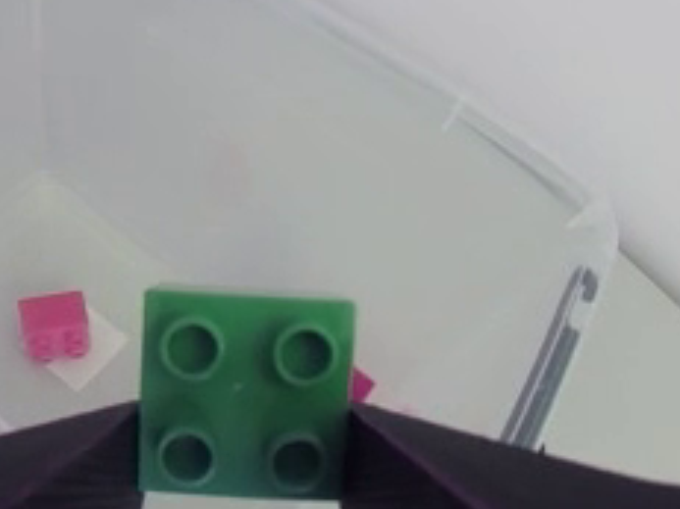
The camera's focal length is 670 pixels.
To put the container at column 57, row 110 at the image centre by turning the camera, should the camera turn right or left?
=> Left
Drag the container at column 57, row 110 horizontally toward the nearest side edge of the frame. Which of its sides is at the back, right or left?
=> Right
